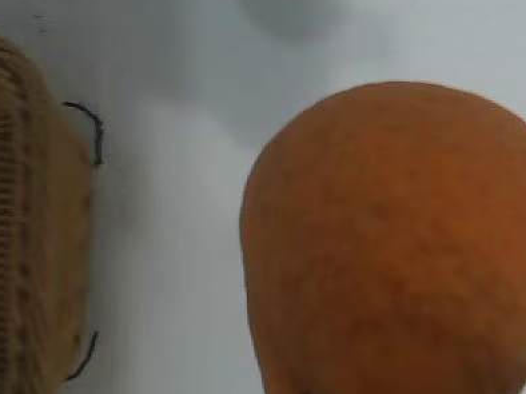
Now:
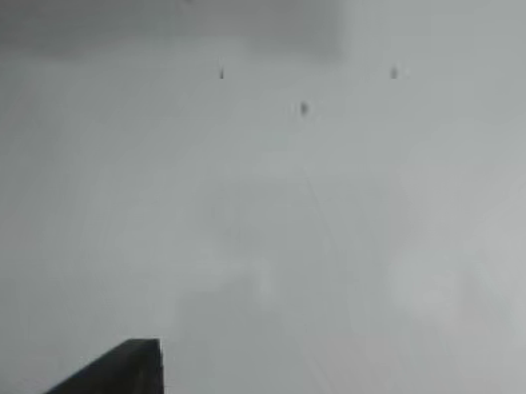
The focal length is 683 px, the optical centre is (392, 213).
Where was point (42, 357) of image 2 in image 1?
out of view
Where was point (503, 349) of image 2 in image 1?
out of view
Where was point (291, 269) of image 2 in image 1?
out of view
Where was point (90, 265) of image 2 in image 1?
out of view
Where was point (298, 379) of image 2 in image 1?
out of view
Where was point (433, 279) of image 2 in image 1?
out of view
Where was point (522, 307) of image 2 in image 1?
out of view
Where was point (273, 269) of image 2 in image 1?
out of view
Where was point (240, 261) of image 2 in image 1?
out of view
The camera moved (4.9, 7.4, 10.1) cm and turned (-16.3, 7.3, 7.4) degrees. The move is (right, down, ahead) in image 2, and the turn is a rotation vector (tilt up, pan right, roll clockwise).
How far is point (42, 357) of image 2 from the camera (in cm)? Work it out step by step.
Match in image 1: out of view, so can't triangulate
Depth ≈ 30.7 cm
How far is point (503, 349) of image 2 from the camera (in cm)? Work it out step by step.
Match in image 1: out of view, so can't triangulate
Depth ≈ 31.8 cm
